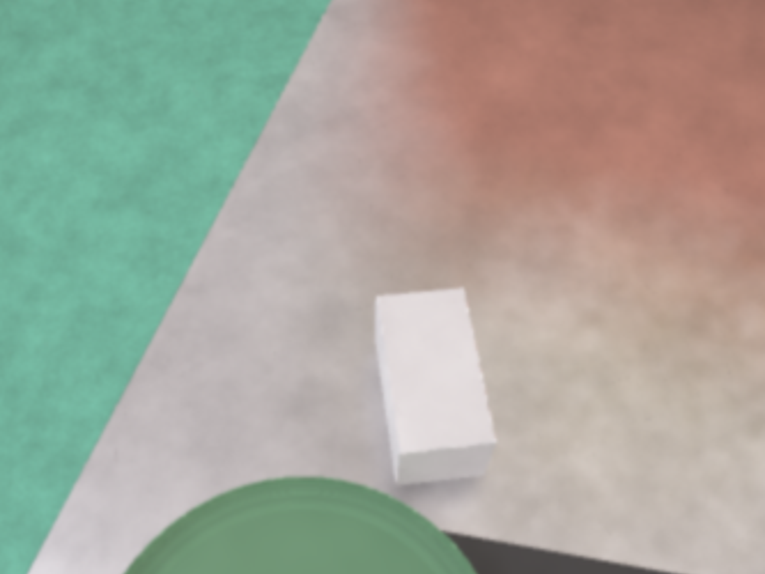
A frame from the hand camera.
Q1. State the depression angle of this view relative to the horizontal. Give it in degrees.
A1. 57 degrees

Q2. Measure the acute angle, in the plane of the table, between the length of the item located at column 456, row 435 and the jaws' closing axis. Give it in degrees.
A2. 83 degrees

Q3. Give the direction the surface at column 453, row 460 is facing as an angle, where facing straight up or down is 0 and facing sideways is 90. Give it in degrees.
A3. 90 degrees

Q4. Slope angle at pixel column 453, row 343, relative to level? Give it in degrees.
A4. 0 degrees

